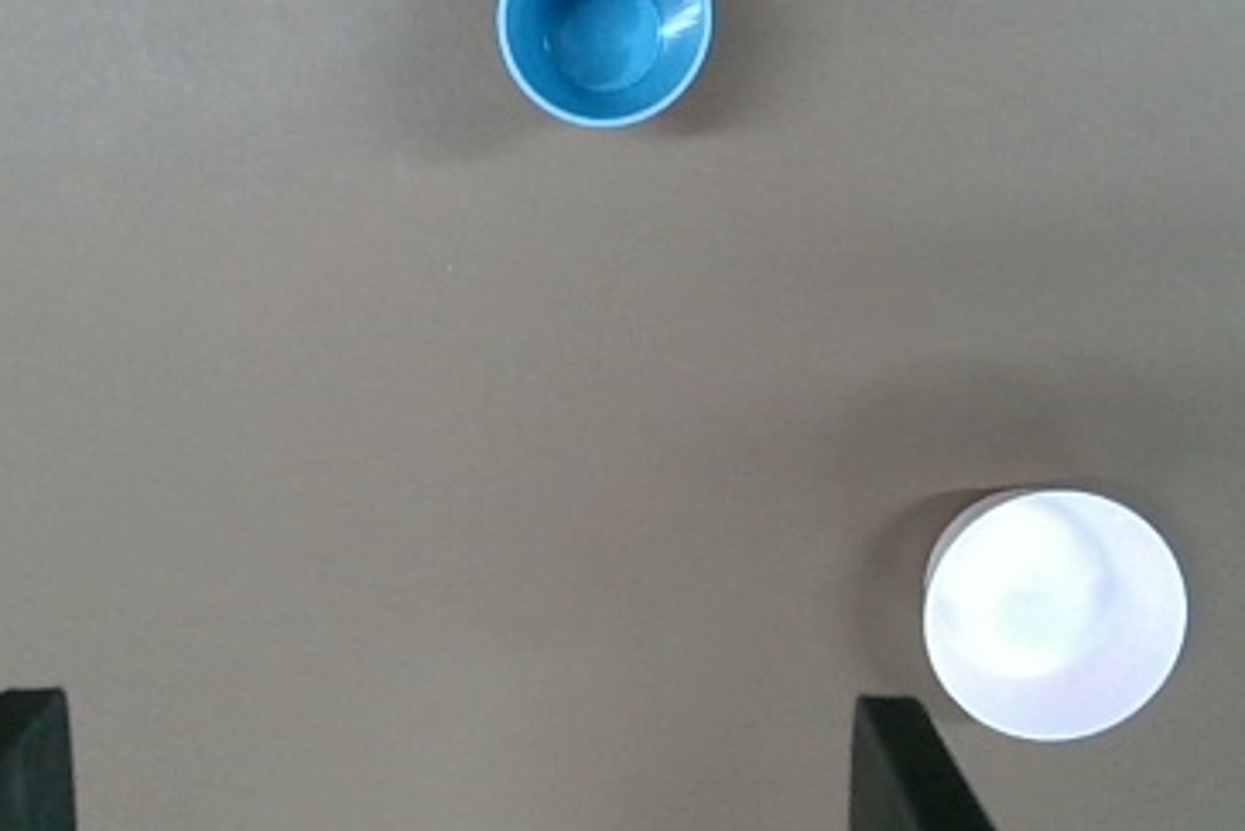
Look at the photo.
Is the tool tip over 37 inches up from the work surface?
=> nope
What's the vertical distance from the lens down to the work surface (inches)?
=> The lens's height over the work surface is 24.6 inches.
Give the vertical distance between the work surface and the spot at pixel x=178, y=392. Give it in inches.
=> Relative to the work surface, the height of the spot at pixel x=178, y=392 is 0.0 inches.
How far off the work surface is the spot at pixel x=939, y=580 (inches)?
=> Measured up from the work surface, the spot at pixel x=939, y=580 is at 0.8 inches.
